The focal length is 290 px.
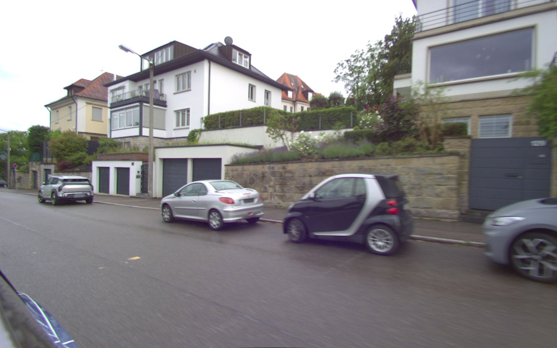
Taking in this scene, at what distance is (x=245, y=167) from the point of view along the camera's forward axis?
521 inches

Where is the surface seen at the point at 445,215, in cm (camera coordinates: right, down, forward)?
(496, 120, 838)

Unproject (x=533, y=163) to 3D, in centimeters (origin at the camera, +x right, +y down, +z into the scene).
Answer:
(670, -24, 749)

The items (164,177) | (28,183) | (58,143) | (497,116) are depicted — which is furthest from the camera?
(28,183)

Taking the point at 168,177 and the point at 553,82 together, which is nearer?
the point at 553,82

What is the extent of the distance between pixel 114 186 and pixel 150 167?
236 inches

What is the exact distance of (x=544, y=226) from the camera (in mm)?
3920

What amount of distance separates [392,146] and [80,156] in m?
28.6

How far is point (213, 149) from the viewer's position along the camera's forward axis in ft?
48.4

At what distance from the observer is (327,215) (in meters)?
5.82

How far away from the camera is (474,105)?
39.4ft

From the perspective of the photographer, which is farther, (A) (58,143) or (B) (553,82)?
(A) (58,143)

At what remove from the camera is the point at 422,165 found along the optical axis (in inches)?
346

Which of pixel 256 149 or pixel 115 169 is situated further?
pixel 115 169

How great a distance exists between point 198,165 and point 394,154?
33.9 ft

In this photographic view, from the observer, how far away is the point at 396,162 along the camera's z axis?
365 inches

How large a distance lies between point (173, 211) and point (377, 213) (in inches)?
253

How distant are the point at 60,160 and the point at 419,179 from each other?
3263cm

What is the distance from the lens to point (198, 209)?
8270mm

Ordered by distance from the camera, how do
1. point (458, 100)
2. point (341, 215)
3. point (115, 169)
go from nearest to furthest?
point (341, 215) → point (458, 100) → point (115, 169)

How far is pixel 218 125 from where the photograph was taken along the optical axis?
64.0 ft

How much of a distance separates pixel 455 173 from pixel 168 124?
2471 centimetres

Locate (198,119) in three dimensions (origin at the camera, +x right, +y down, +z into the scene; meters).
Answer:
(-6.43, -4.40, 24.54)
